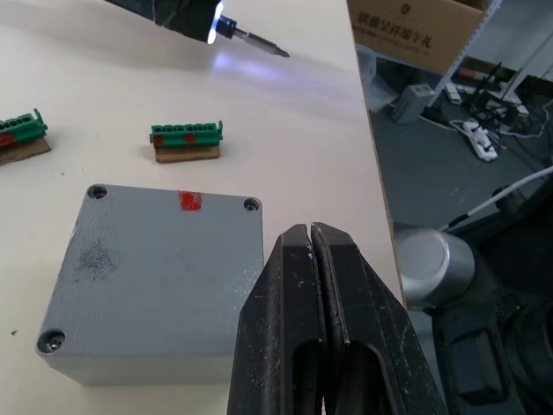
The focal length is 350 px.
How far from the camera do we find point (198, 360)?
12.4cm

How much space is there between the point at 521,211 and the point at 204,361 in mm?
561

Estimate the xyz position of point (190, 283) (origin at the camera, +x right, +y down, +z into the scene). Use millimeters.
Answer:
(-33, 29, 133)

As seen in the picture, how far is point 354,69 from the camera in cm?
36.1

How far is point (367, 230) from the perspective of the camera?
242 mm

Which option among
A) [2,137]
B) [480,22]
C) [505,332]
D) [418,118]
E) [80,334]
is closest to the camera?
[80,334]

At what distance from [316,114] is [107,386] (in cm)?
24.5

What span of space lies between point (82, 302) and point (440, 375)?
32.2 cm

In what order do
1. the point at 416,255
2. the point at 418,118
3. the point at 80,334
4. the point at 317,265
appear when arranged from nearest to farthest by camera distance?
the point at 317,265 → the point at 80,334 → the point at 416,255 → the point at 418,118

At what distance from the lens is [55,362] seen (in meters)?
0.118

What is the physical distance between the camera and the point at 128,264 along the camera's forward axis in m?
0.133

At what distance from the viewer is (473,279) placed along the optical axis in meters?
0.359

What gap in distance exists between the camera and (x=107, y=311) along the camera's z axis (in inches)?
4.79

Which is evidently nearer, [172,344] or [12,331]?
[172,344]

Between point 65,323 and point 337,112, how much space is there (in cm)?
26.3

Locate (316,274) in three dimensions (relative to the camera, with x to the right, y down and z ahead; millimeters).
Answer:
(8, 14, 71)

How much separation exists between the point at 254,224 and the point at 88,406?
10.7 centimetres

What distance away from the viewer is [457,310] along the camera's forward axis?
1.123ft

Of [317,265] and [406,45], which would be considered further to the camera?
[406,45]

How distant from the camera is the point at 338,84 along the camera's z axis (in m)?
0.338

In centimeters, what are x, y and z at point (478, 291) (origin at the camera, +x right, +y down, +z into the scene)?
(20.1, 8.3, 34.2)

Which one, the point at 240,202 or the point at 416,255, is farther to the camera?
the point at 416,255

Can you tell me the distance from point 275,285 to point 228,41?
319mm
